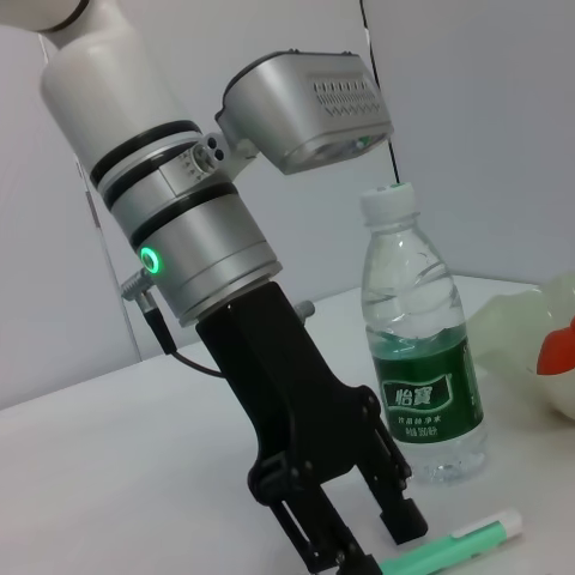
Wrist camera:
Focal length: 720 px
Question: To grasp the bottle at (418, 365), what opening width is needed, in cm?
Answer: About 5.9 centimetres, judging by the image.

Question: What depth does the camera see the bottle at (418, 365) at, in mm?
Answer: I'd say 416 millimetres.

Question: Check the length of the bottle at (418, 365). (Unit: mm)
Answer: It's 176 millimetres long.

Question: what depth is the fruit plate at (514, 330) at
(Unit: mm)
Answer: Approximately 561 millimetres.

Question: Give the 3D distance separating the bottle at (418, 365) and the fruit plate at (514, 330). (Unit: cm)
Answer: 17.0 centimetres or so.

